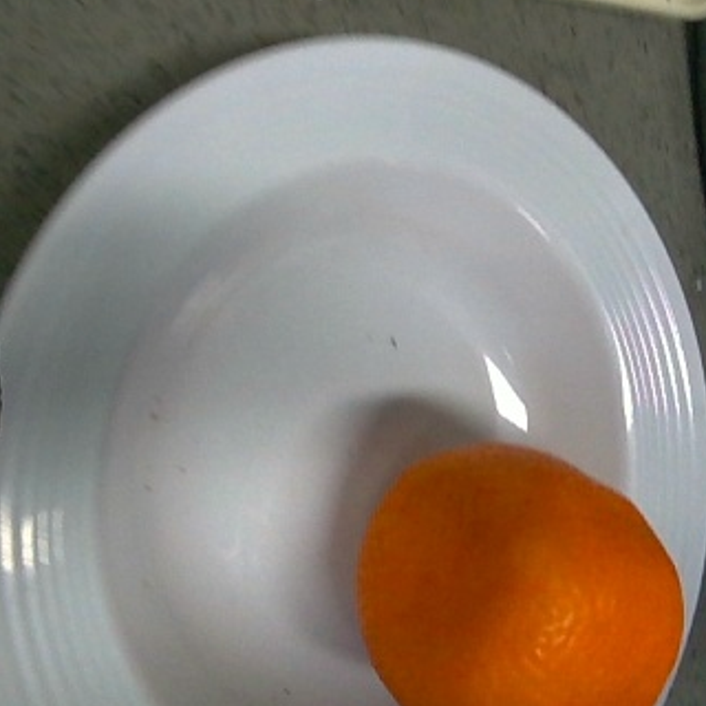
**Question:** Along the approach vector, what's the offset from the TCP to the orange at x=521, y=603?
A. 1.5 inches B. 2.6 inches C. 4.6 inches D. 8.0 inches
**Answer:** A. 1.5 inches

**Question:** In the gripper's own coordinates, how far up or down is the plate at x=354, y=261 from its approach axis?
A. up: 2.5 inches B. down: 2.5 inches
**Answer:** B. down: 2.5 inches

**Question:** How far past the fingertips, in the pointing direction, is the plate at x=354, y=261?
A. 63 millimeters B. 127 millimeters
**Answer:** B. 127 millimeters

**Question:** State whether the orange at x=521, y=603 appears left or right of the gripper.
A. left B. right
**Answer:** B. right

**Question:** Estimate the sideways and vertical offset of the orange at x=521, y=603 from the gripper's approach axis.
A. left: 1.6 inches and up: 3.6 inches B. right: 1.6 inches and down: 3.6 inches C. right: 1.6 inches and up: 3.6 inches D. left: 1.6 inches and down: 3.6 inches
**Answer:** B. right: 1.6 inches and down: 3.6 inches

